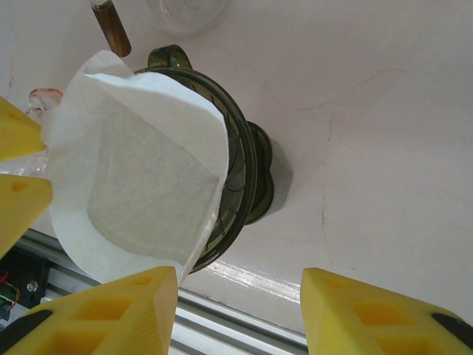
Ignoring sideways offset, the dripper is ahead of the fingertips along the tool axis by 1.8 inches.
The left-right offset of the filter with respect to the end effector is 2.2 inches left.
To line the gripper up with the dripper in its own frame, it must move 0.5 inches up.
